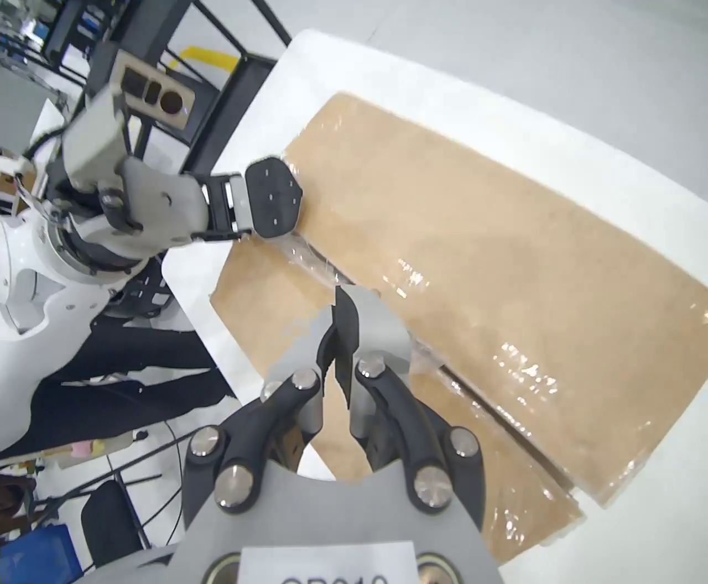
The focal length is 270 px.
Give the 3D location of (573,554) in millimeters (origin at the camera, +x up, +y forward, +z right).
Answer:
(-268, 240, 232)

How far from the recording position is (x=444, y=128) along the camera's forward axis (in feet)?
1.17

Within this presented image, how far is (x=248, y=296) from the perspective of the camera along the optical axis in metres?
0.25

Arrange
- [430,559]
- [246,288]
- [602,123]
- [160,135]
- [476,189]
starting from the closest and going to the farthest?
[430,559], [476,189], [246,288], [602,123], [160,135]

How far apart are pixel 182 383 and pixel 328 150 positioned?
2.920 ft

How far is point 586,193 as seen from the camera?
27.2 cm

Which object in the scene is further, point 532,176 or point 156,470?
point 156,470

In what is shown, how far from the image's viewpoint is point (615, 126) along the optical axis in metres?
0.69

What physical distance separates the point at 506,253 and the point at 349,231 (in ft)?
0.34

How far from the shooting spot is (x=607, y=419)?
118mm

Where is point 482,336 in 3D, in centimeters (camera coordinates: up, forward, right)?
(-2.7, 14.9, 7.6)

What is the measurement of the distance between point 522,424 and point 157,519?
5.809ft

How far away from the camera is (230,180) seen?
0.683ft

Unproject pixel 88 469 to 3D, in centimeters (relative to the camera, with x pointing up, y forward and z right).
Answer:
(-102.3, 141.9, -145.9)

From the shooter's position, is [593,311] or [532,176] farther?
[532,176]

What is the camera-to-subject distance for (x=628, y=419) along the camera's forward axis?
114mm

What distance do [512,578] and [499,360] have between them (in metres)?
0.32

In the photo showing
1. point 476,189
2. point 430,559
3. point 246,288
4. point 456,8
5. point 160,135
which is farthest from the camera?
point 160,135

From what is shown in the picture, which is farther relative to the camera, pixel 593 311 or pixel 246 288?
pixel 246 288

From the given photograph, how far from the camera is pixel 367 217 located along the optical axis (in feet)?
0.63

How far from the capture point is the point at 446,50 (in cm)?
91.7

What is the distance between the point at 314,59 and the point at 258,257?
45.9 cm

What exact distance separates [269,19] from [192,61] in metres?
1.46
